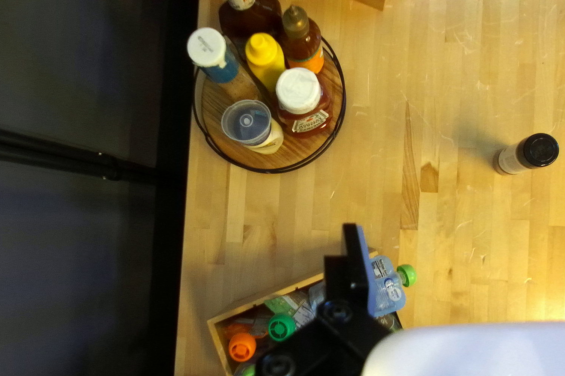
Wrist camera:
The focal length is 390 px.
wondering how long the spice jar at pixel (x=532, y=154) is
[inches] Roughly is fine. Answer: Roughly 4 in
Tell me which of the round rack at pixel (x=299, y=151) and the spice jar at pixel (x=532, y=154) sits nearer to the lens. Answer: The spice jar
